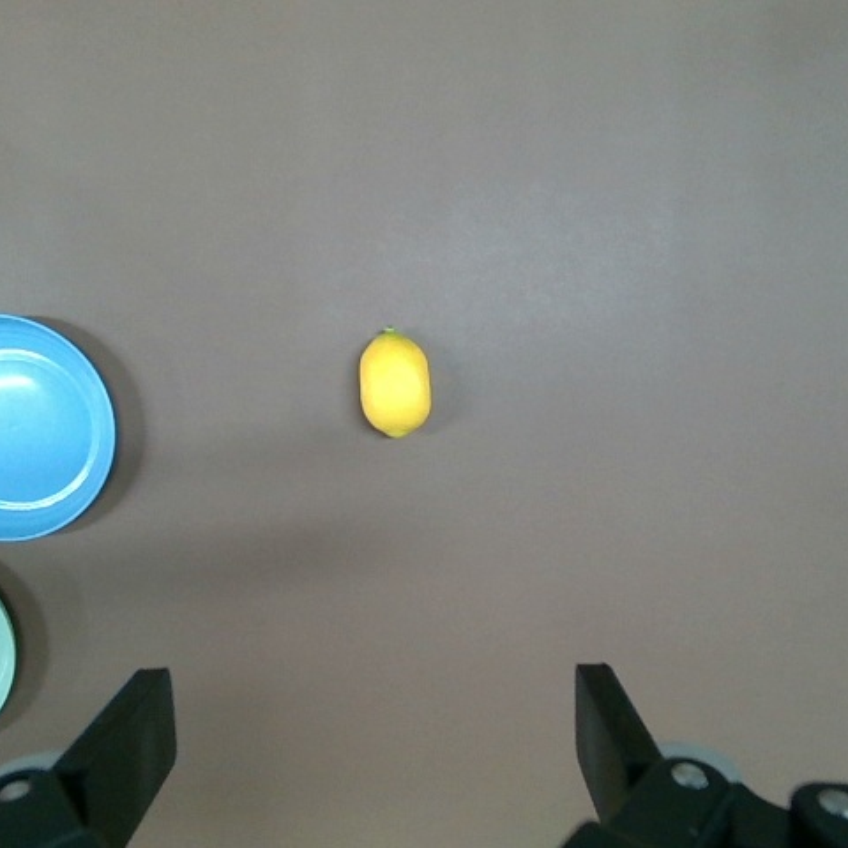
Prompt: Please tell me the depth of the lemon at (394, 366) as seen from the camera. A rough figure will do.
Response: Looks like 56 centimeters.

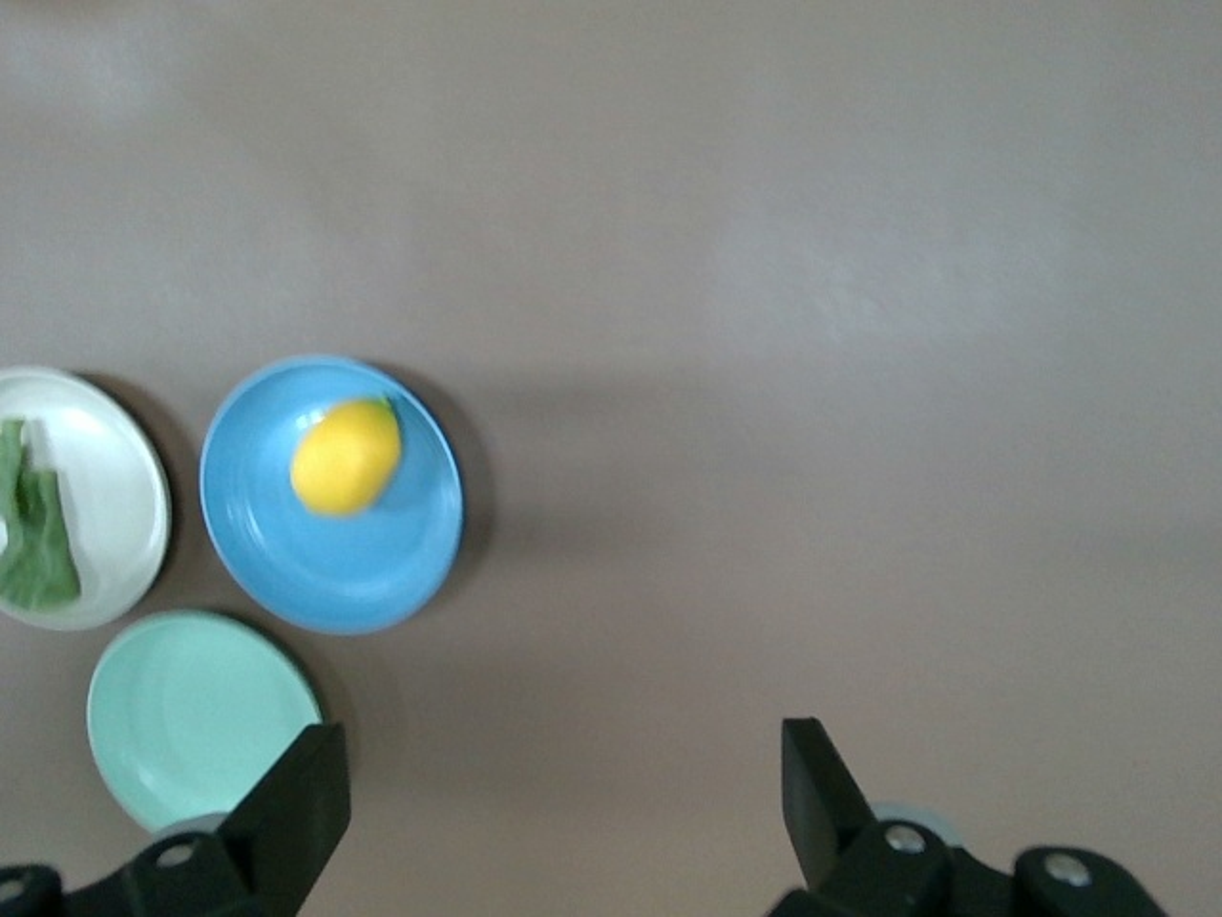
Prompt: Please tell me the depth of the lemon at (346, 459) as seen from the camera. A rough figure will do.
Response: Looks like 49 centimeters.

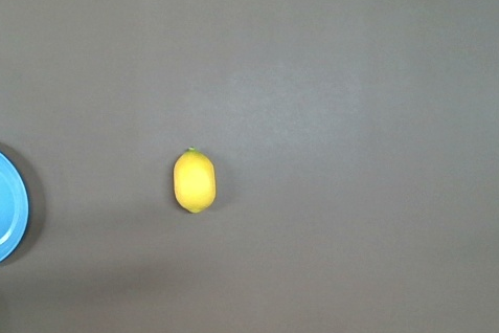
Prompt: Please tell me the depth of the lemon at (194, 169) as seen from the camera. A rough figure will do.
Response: Looks like 55 centimeters.

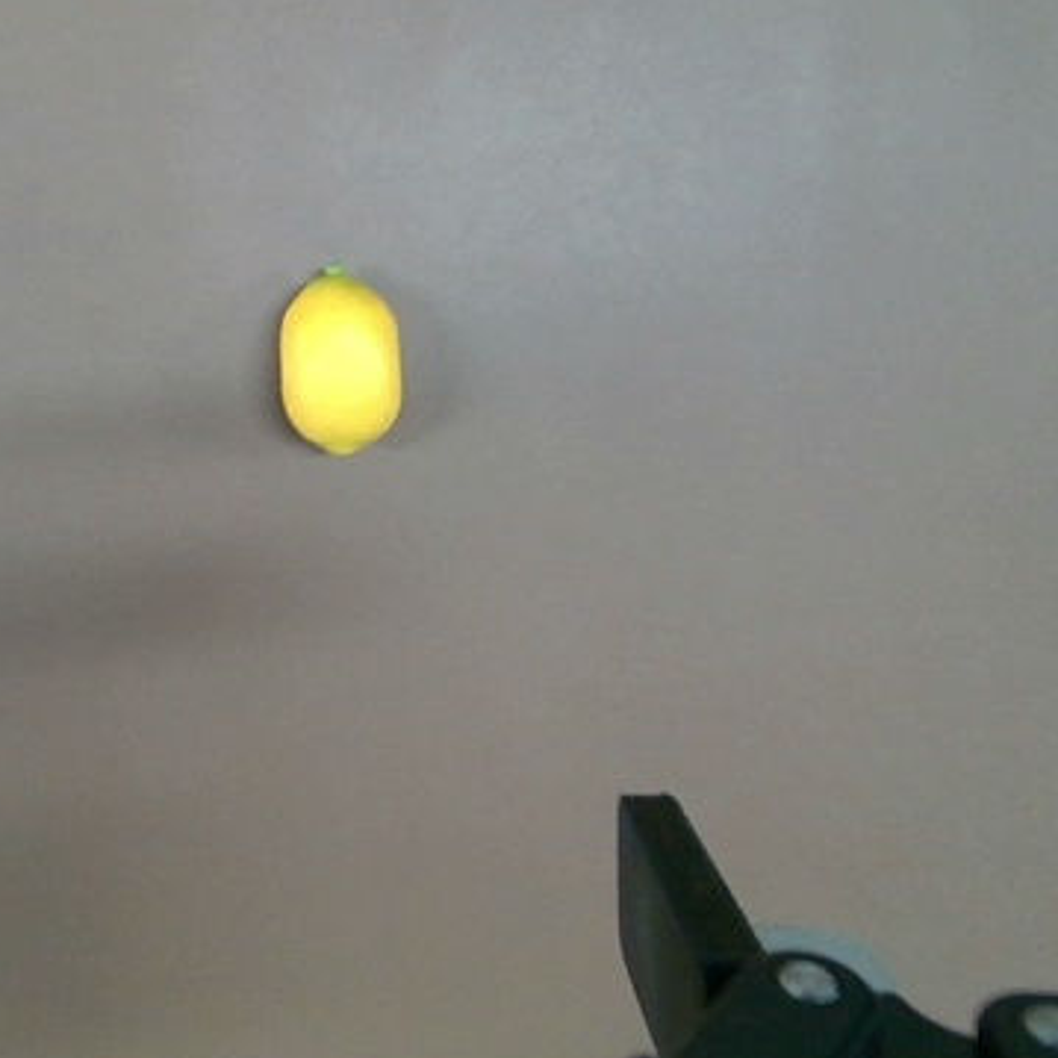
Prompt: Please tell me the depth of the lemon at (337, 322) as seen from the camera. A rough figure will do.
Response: Looks like 54 centimeters.

